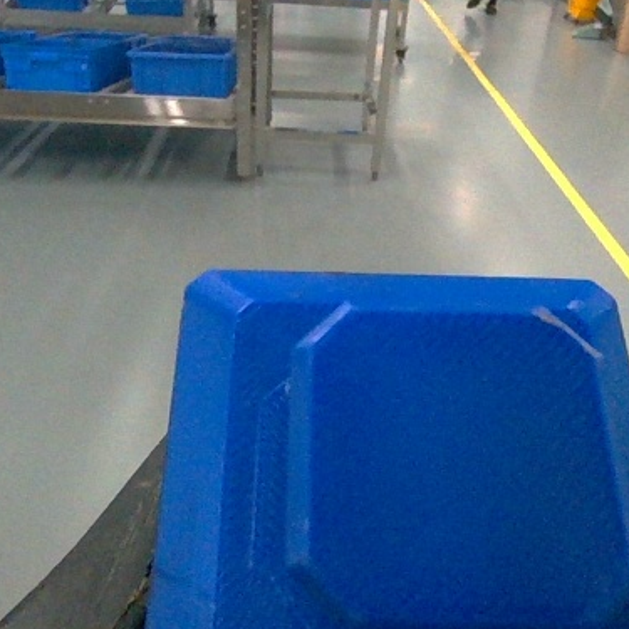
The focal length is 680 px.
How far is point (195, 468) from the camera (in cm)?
6.3
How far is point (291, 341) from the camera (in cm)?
6.4
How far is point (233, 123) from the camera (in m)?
2.488
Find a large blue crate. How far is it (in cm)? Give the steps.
Pixel: (161, 74)
Edges: (131, 66), (235, 66)
Size in the image = 235 - 131 = 104 px
True size ~ 36.3 cm
Depth = focal length * true size / size in the image = 680 * 36.3 / 104 = 237.3 cm
